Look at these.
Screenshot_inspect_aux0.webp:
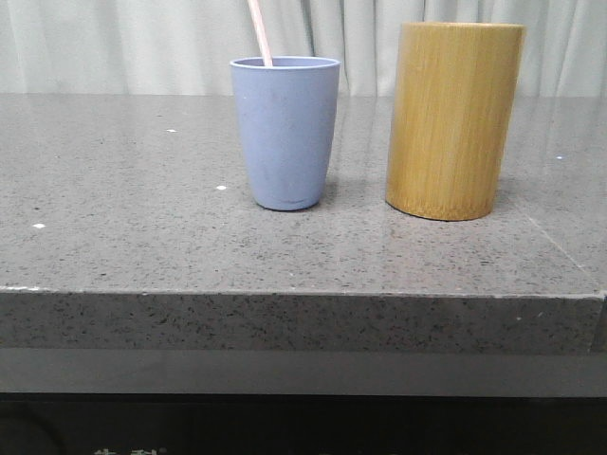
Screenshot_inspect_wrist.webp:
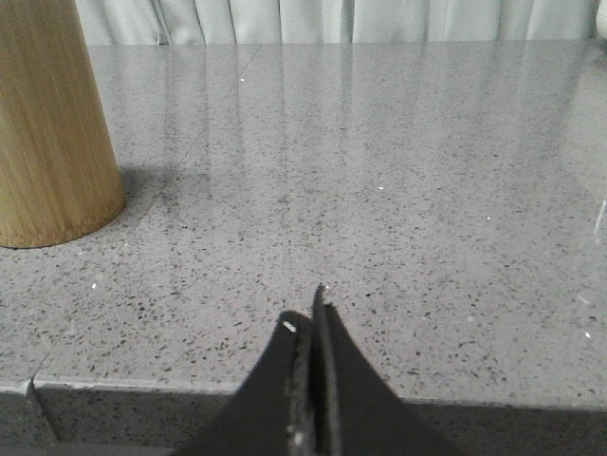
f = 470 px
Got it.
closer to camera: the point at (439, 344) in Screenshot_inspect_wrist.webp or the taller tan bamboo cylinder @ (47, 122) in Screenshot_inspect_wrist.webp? The point at (439, 344) in Screenshot_inspect_wrist.webp is closer.
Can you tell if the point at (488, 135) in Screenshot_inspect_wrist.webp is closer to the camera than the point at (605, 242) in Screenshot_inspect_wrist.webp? No.
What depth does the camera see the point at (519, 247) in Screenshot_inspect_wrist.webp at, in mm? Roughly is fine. Approximately 251 mm.
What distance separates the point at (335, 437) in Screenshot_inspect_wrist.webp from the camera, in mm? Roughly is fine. About 65 mm from the camera.
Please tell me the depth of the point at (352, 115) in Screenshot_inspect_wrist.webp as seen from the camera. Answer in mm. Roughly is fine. About 438 mm from the camera.
